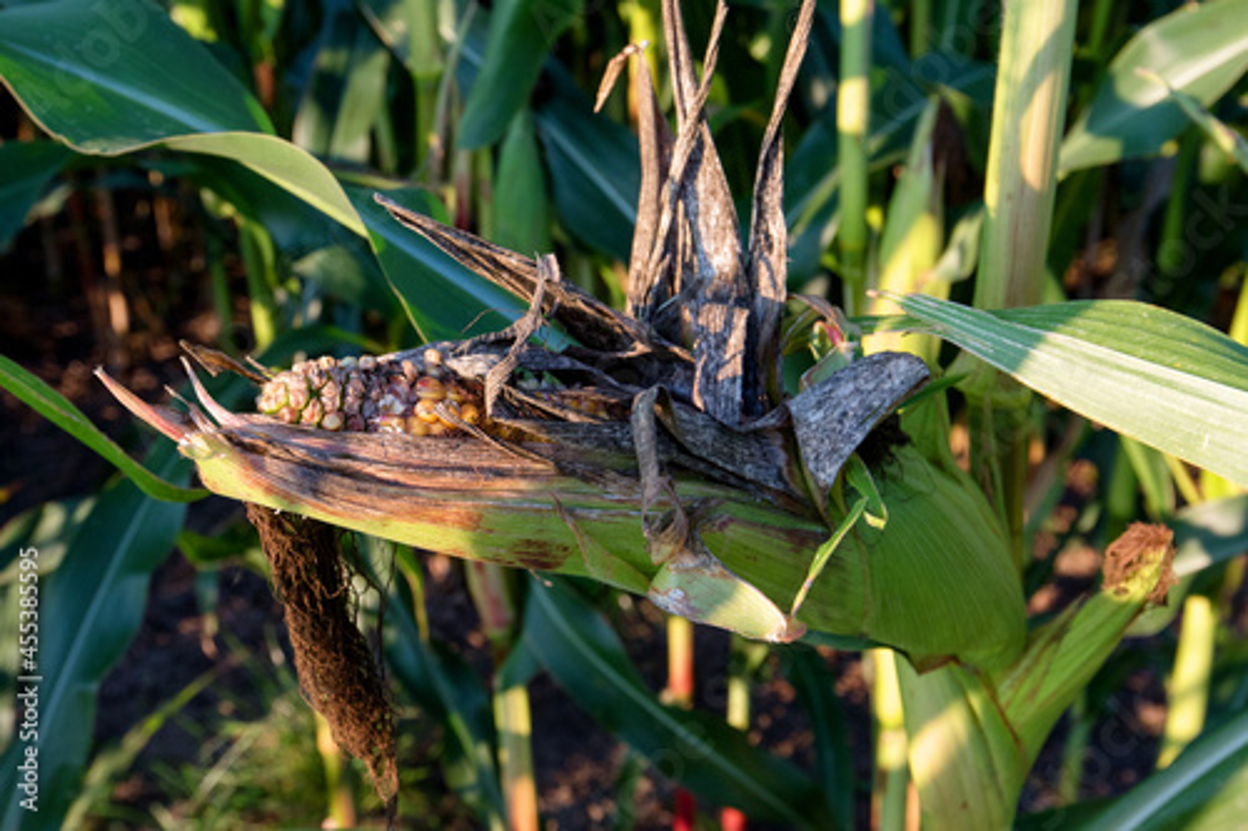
**In terms of distance from the camera, does the green corn leaf @ (660, 722) exceed the diseased corn cob @ (410, 398)? Write 1 for yes and 0 for no.**
1

**What's the straight distance from the point at (914, 512) over to the plant stem @ (517, 757)? A rough figure will do. Don't use digits.**
eleven inches

**please estimate depth for the plant stem @ (517, 757)
A rough figure will do. Don't use digits.**
twenty-one inches

**Which is at a greater distance from the camera, the point at (914, 512) or the point at (111, 38)?**
the point at (111, 38)

**Give me the range from the camera to the point at (418, 3). A rough figure will do. Don't use digits.**
eighteen inches

**how far the diseased corn cob @ (410, 398) from the green corn leaf @ (660, 722)
A rough figure will do. Don't use digits.**
ten inches

**Compute the depth of the point at (443, 427) in camera coordinates. A rough figure will do. Don't use digits.**
twelve inches

**How far do you reckon the point at (443, 427) is from the point at (418, 3)? A rough figure will do. Don't use digits.**
eight inches

